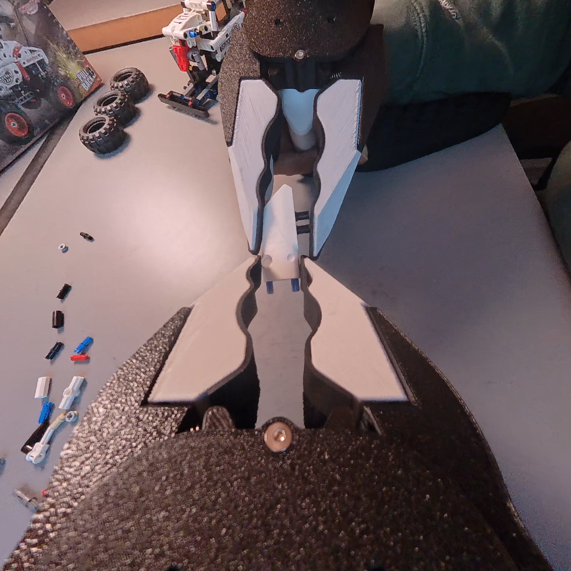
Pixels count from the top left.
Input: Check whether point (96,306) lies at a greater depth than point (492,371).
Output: yes
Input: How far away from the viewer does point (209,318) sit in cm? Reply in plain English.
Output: Seen from the camera, point (209,318) lies at a depth of 9.0 cm.
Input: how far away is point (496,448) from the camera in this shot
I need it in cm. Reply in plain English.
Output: From the look of it, point (496,448) is 14.2 cm from the camera.
